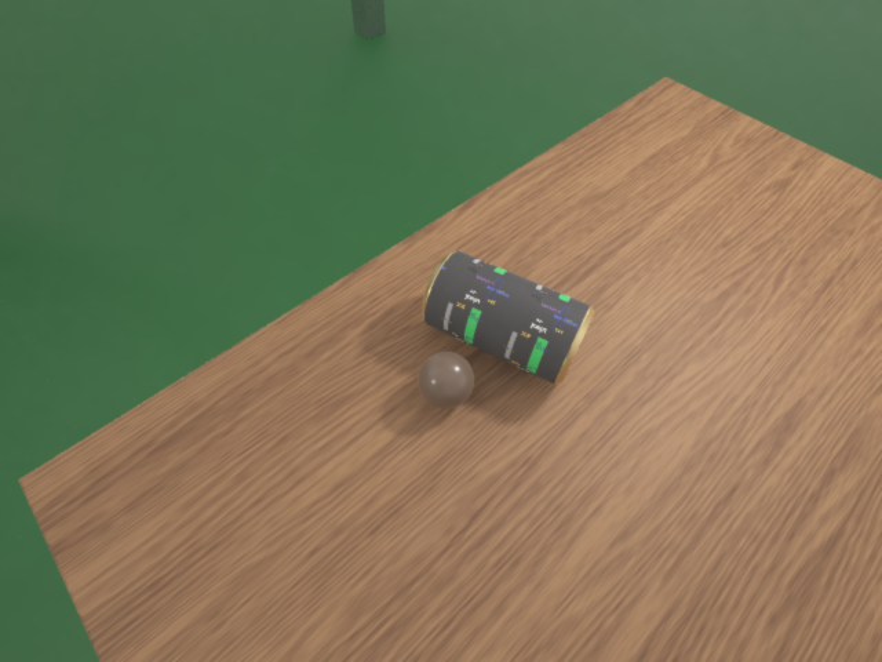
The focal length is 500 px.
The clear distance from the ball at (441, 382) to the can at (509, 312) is 0.015 m.
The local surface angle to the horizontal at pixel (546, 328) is 30 degrees.
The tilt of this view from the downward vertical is 35 degrees.
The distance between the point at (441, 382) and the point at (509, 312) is 0.071 m.
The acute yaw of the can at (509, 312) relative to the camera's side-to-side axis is 29 degrees.
